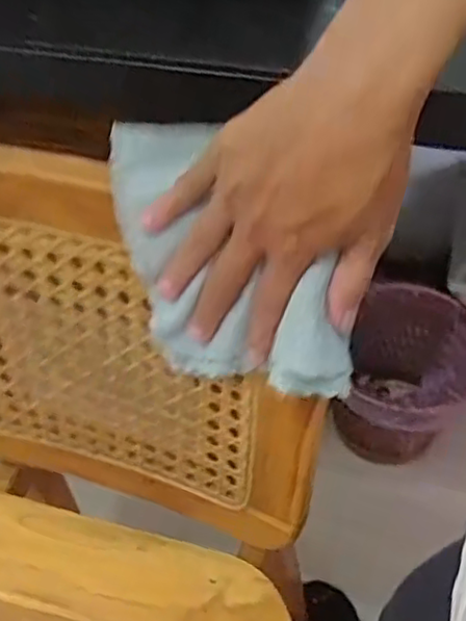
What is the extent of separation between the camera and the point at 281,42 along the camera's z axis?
0.870 meters

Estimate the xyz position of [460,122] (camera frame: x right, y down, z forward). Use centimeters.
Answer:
(21.3, -17.4, 65.8)

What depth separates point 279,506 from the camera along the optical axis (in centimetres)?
44.7

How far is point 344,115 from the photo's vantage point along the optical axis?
268 mm

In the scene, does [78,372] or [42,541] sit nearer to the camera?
[78,372]

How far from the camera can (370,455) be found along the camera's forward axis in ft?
4.203

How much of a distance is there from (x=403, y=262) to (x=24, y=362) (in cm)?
127.3

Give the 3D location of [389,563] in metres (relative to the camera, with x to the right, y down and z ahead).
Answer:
(0.289, 0.469, 1.213)

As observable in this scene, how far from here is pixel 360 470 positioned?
1308mm

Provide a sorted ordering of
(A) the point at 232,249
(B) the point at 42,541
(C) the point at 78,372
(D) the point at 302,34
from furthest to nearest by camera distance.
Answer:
(D) the point at 302,34
(B) the point at 42,541
(C) the point at 78,372
(A) the point at 232,249

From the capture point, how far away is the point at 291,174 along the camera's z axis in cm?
28.4

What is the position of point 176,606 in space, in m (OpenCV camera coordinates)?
(-0.051, 0.268, 0.582)

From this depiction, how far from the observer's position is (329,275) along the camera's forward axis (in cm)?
31.9

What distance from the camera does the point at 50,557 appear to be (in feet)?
2.028

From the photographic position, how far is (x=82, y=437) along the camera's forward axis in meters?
0.498

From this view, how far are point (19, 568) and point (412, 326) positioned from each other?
917mm

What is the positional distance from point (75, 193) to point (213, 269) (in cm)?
9.6

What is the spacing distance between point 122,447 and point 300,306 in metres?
0.223

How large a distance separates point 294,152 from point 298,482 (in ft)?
0.768

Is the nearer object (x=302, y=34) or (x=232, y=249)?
(x=232, y=249)

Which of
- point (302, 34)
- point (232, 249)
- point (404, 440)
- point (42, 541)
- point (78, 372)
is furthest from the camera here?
point (404, 440)

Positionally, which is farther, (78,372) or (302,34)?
(302,34)

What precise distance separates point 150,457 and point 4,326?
13.7 centimetres
